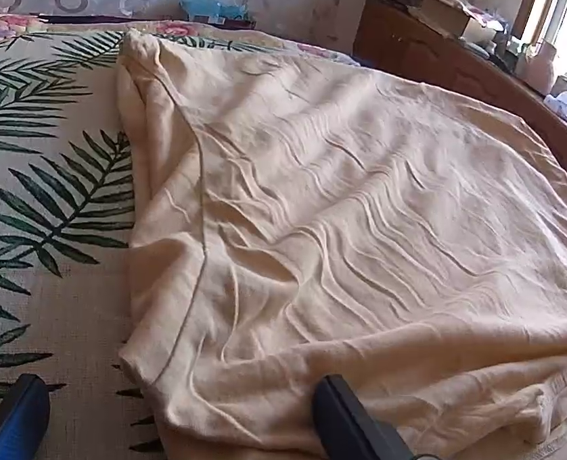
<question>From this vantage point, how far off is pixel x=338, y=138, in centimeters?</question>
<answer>About 27cm.</answer>
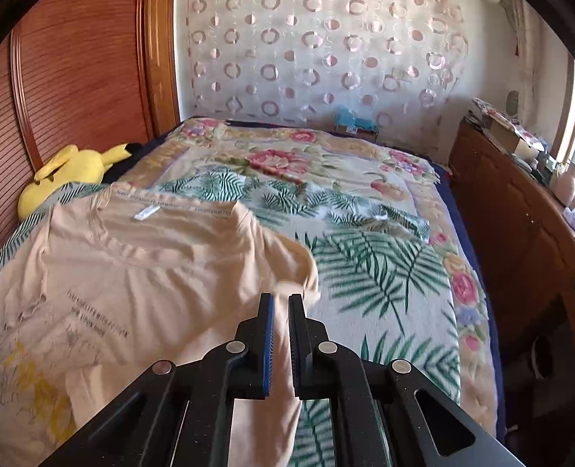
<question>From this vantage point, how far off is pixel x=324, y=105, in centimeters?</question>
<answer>About 166cm.</answer>
